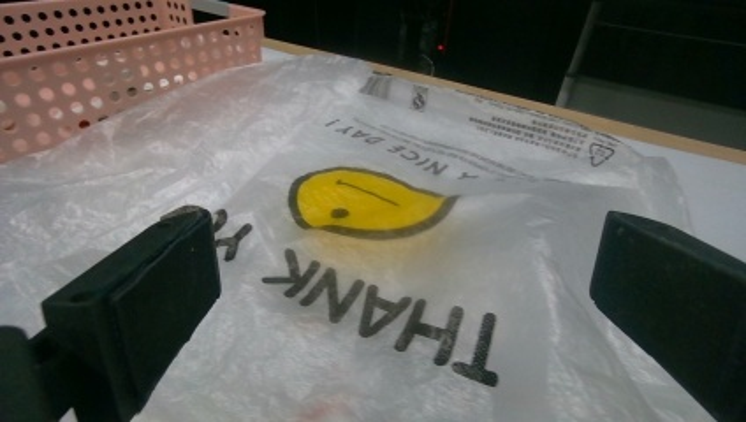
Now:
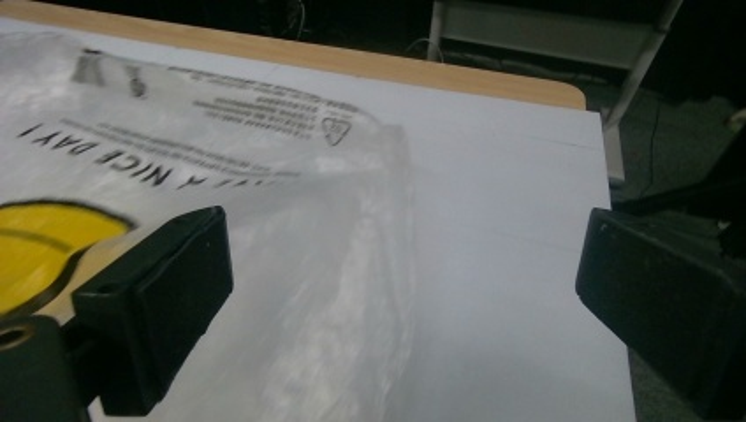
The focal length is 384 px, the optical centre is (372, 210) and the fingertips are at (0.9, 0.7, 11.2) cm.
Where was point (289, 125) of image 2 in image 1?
[557, 145]
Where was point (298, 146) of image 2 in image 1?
[562, 162]
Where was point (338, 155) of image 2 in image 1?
[598, 174]
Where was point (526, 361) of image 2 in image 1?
out of view
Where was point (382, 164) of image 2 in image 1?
[640, 186]
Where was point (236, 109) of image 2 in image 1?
[508, 128]
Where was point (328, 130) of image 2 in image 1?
[593, 153]
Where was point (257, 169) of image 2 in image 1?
[522, 175]
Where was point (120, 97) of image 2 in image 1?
[400, 108]
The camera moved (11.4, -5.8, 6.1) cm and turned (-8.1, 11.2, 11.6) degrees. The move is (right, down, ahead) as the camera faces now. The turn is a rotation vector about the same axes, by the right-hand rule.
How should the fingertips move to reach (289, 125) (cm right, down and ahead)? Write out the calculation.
In image 1: (557, 145)
Lens distortion: small
Without the rotation = (557, 145) rotated by (8.1, -11.2, -11.6) degrees = (456, 66)
Disparity in x = 456 − 289 = 167 px
Pixels from centre = 456 − 372 = 84 px
Depth = (focal length × move right − pixels from centre × move ahead) / disparity = (384 × 11.4 − 84 × 6.1) / 167 = (4377.6 − 512.4) / 167 = 3865.2 / 167 = 23.1 cm
Right of the camera = (x − centre x) × depth / focal length = (289 − 372) × 23.1 / 384 = -5.0 cm
Down from the camera = (y − centre y) × depth / focal length = (125 − 210) × 23.1 / 384 = -5.1 cm
Offset = (right, down, depth) − fingertips = (-5.0, -5.1, 23.1) − (0.9, 0.7, 11.2) = (-5.9, -5.8, 11.9) cm
Between the fingers? no
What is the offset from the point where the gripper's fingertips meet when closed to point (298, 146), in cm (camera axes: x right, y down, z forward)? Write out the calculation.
In image 1: (562, 162)
Lens distortion: small
Without the rotation = (562, 162) rotated by (8.1, -11.2, -11.6) degrees = (463, 82)
Disparity in x = 463 − 298 = 165 px
Pixels from centre = 463 − 372 = 91 px
Depth = (focal length × move right − pixels from centre × move ahead) / disparity = (384 × 11.4 − 91 × 6.1) / 165 = (4377.6 − 555.1) / 165 = 3822.5 / 165 = 23.2 cm
Right of the camera = (x − centre x) × depth / focal length = (298 − 372) × 23.2 / 384 = -4.5 cm
Down from the camera = (y − centre y) × depth / focal length = (146 − 210) × 23.2 / 384 = -3.9 cm
Offset = (right, down, depth) − fingertips = (-4.5, -3.9, 23.2) − (0.9, 0.7, 11.2) = (-5.4, -4.6, 12.0) cm
Between the fingers? no
